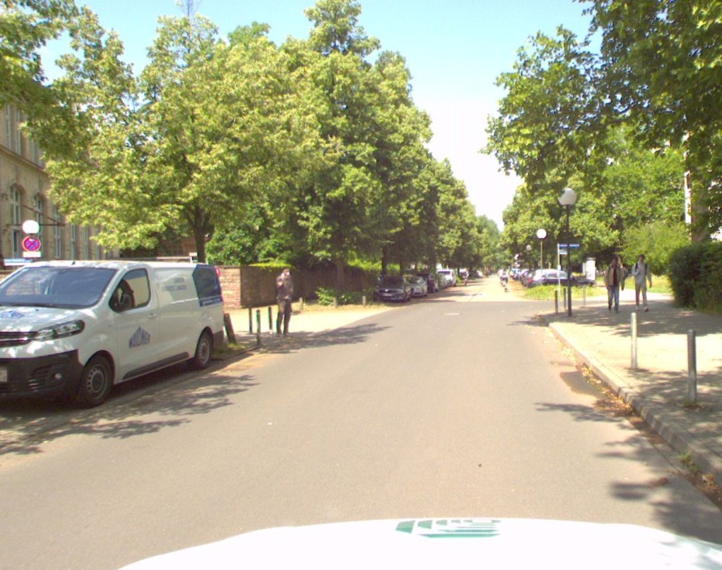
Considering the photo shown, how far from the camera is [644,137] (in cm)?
1634

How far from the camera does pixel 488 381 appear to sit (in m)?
9.22

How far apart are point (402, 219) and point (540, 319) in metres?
19.9

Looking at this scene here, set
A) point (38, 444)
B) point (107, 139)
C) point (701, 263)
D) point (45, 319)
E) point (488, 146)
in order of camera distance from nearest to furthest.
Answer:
point (38, 444)
point (45, 319)
point (107, 139)
point (488, 146)
point (701, 263)

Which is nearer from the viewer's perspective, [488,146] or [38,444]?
[38,444]

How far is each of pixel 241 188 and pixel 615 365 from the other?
926cm

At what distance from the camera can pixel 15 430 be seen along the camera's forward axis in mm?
7550

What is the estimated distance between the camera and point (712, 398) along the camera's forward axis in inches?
261

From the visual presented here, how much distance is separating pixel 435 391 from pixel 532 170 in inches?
409

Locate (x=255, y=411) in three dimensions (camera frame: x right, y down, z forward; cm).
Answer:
(-115, 144, 771)

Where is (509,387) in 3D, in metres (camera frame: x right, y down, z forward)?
(2.08, 1.38, 8.75)

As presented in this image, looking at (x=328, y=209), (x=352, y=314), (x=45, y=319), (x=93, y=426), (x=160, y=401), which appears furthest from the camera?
(x=328, y=209)

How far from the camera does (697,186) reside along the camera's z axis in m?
25.6

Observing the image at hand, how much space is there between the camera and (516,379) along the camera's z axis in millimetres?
9287

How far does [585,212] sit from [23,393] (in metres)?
43.4

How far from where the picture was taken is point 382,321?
21.2 metres

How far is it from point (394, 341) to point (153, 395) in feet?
21.2

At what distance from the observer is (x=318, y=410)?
765 cm

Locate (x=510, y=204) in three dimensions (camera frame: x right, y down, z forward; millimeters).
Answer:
(12075, -6283, 50256)

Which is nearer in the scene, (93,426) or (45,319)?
(93,426)

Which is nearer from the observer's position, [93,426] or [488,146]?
[93,426]

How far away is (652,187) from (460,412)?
66.7 m

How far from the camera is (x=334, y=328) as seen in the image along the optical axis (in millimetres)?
19741
